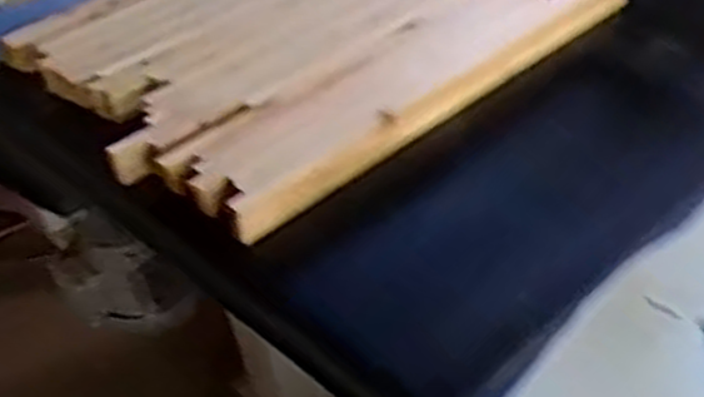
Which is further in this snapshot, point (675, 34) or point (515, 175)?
point (675, 34)

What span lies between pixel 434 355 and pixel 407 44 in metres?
0.430

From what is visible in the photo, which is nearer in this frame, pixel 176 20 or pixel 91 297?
pixel 176 20

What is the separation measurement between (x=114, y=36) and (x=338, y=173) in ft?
1.194

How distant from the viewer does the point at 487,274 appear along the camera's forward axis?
857 millimetres

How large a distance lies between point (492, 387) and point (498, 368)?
2.1 cm

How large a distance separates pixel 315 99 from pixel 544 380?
433mm

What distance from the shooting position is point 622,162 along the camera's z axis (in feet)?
3.254

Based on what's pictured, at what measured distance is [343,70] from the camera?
1.054 meters

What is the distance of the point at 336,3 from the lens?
1195 mm

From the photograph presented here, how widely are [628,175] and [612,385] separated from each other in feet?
1.152

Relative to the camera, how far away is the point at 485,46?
1.087 m

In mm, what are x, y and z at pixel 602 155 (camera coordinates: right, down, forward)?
(270, -46, 1000)

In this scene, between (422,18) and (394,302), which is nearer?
(394,302)

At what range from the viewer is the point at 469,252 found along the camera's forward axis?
885mm

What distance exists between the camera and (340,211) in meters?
0.955

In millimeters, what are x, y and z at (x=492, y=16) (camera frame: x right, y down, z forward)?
(168, -218, 1131)

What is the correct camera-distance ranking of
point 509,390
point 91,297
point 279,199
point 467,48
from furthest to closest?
point 91,297 → point 467,48 → point 279,199 → point 509,390

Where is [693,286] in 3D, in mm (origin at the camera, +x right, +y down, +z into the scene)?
(290, 75, 778)

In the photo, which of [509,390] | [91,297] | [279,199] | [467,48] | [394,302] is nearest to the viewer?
[509,390]

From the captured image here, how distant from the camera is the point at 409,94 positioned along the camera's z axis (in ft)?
3.383

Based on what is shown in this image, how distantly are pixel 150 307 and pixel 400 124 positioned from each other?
0.608m

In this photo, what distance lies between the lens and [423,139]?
101.1 centimetres
